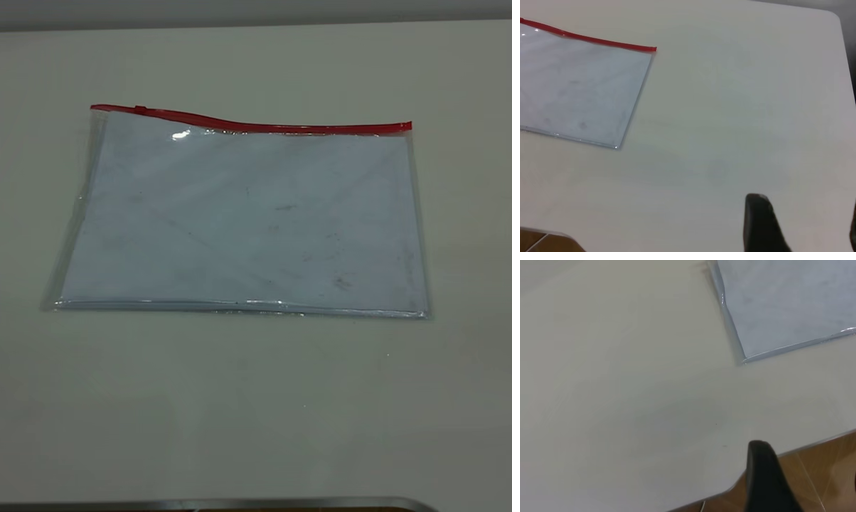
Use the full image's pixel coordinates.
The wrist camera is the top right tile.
| far object the spot at <542, 203> vs the bag at pixel <578, 89> | bag at pixel <578, 89> |
| 3D dist the bag at pixel <578, 89> to the spot at <542, 203> (centimetres) | 20.9 |
| lens-to-spot at <601, 99> distance (centimetres) | 56.6 |
| shallower of the spot at <749, 25> and the spot at <532, 195> | spot at <532, 195> |
| more remote of the spot at <739, 15> and the spot at <842, 171> | spot at <739, 15> |
| the spot at <640, 225> depth estimate (centimetres) | 45.8 |
